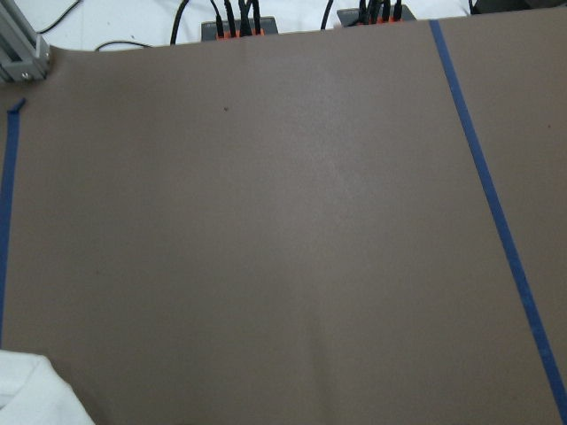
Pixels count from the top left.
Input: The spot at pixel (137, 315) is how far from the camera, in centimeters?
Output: Approximately 30.3 centimeters
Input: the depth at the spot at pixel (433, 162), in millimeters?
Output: Approximately 356 millimeters
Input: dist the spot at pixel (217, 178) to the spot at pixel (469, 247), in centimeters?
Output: Approximately 21.3 centimeters
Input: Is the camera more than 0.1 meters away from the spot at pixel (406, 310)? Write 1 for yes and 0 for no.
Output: 1
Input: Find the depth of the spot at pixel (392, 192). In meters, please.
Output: Approximately 0.345 meters
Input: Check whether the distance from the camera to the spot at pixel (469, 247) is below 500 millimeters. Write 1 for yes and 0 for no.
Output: 1
